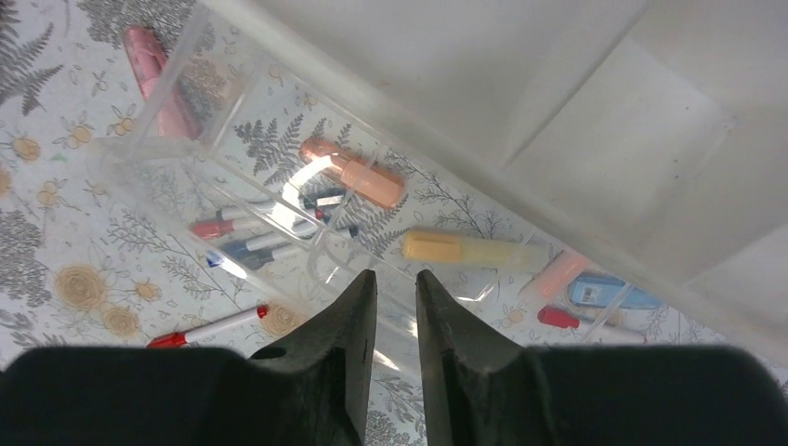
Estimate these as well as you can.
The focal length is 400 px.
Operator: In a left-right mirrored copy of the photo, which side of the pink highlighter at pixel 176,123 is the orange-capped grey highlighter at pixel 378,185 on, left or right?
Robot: left
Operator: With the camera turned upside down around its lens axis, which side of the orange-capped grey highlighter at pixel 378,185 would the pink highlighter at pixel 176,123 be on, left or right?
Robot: right
